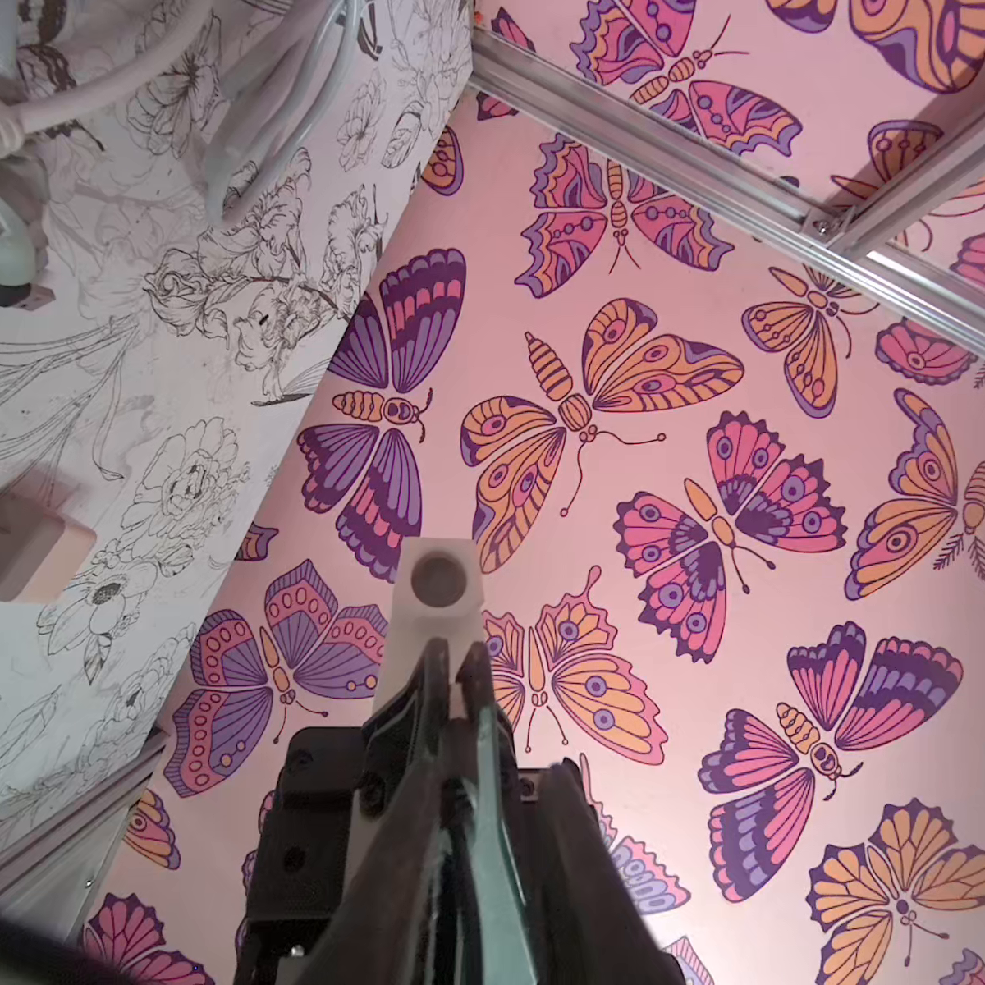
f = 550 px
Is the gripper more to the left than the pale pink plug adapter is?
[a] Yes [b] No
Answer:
b
